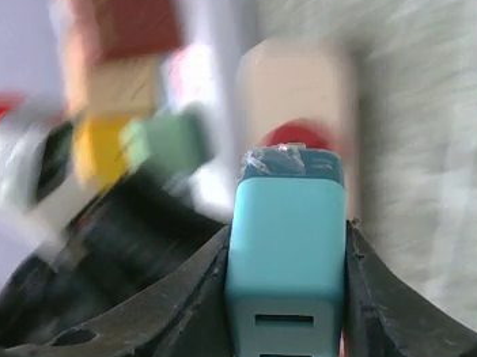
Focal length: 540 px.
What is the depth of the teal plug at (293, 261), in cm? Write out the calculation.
Real span ≈ 2.7 cm
Endpoints: (227, 258), (345, 264)
Span in the image = √((345 − 227)² + (264 − 258)²) = 118 px
Distance from the camera = focal length × real span / span in the image = 540 × 2.7 / 118 = 12.4 cm
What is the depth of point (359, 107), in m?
0.26
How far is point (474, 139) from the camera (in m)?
0.20
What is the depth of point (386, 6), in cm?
22.1
